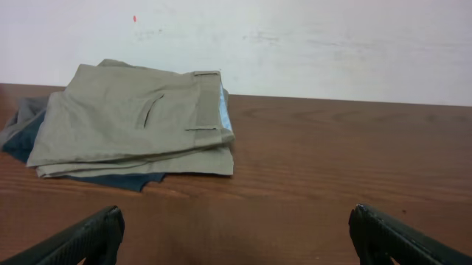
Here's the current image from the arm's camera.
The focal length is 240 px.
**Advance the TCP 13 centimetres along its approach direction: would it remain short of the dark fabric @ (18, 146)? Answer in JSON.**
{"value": true}

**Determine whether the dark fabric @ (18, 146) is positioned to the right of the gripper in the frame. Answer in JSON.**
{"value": false}

